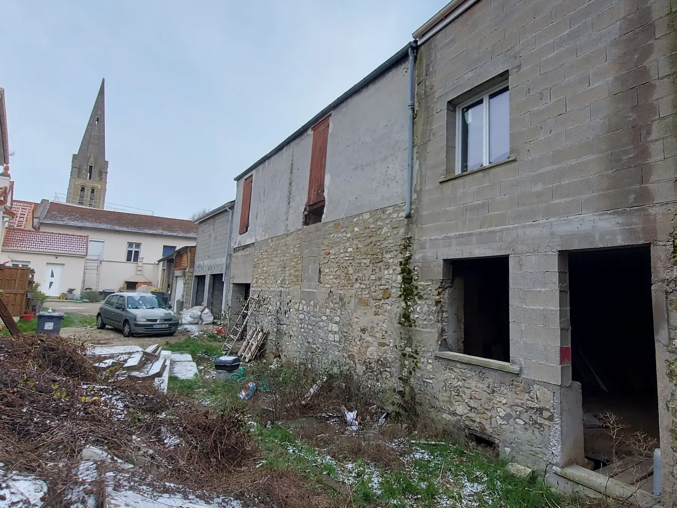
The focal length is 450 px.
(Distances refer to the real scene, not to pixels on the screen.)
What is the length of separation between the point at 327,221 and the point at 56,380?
5.98m

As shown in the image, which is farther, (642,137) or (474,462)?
(474,462)

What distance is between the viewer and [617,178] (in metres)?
4.20

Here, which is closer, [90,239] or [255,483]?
[255,483]

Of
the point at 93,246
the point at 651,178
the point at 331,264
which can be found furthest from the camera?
the point at 93,246

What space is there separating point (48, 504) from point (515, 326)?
4505 millimetres

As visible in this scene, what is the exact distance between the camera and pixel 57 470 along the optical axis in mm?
3086

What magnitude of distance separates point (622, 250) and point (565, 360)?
6.24 ft

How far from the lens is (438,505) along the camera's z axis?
172 inches

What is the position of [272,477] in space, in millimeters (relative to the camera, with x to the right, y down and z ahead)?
(-556, 1969, 4215)

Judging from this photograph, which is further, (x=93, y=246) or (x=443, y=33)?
(x=93, y=246)

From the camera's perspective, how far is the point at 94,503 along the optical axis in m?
2.84

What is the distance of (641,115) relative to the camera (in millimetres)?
4006

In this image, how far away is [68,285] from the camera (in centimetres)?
3436

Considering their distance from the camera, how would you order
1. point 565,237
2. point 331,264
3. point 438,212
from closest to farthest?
1. point 565,237
2. point 438,212
3. point 331,264

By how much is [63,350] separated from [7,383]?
2.20 m

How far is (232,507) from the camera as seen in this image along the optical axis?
11.4 ft

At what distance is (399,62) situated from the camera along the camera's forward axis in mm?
7997

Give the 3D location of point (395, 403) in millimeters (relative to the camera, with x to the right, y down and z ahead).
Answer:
(935, 2315, 7138)

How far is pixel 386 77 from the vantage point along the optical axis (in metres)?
8.35

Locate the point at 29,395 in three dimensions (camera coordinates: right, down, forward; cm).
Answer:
(-263, 120, 423)

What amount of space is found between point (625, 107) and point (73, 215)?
40898 mm

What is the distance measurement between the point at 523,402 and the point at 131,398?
4.60 meters
